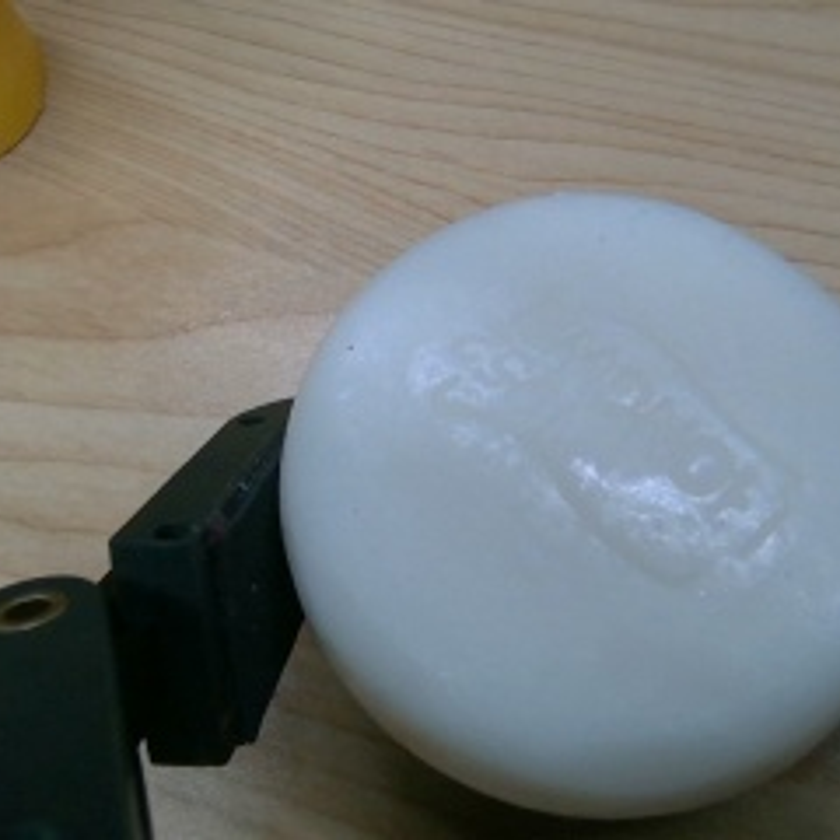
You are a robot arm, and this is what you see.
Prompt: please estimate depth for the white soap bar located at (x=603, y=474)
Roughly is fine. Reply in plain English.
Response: Around 67 millimetres.

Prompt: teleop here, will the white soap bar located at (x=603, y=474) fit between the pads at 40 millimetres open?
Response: No.

